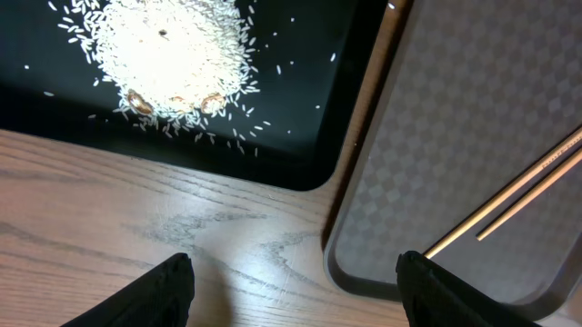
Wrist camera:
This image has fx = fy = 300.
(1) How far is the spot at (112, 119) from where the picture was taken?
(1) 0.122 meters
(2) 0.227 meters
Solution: (2) 0.227 meters
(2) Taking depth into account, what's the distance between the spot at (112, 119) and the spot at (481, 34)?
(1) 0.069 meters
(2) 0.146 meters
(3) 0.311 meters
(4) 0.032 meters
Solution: (3) 0.311 meters
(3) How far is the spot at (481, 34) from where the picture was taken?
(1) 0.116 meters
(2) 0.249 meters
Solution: (2) 0.249 meters
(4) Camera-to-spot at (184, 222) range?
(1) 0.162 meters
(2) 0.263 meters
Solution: (2) 0.263 meters
